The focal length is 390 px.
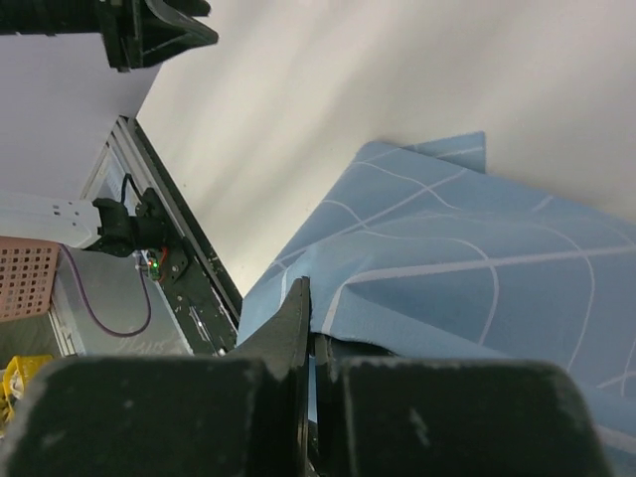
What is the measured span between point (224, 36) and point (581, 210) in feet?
1.943

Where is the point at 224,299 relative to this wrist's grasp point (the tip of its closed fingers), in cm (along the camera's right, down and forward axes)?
(-15.3, 8.2, 49.3)

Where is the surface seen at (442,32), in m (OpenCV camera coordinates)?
(0.140, -0.233, 0.432)

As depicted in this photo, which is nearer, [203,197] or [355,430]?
[355,430]

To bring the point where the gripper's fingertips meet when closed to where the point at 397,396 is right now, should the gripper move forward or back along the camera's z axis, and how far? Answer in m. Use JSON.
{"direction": "back", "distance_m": 0.117}

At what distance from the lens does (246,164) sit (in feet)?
2.014

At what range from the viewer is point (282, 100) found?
57.1 cm

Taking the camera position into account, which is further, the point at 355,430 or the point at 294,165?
the point at 294,165

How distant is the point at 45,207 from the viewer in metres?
0.535

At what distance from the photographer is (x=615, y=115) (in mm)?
340

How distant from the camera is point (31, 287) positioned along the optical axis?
911mm

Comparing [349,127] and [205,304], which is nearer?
[349,127]

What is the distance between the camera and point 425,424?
0.101ft

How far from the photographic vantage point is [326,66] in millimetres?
526

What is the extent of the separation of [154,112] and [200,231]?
28.4 cm

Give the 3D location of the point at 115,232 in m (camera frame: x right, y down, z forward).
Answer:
(-0.324, -0.012, 0.618)

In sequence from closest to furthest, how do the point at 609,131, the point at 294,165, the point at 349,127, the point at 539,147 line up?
the point at 609,131, the point at 539,147, the point at 349,127, the point at 294,165

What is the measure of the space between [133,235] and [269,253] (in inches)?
9.86

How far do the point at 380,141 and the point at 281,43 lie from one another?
0.237 meters

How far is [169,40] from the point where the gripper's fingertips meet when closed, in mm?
300

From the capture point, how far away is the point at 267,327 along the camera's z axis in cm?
9.5

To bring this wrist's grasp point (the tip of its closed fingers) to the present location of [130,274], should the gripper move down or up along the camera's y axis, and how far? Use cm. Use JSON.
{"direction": "down", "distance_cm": 5.6}

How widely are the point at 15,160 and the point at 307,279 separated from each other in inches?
36.36

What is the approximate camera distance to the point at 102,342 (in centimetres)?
86.9

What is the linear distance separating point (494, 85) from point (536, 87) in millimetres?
40

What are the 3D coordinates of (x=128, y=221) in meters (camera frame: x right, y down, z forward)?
(-0.318, -0.031, 0.649)

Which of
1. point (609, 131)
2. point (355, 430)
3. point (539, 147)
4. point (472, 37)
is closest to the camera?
point (355, 430)
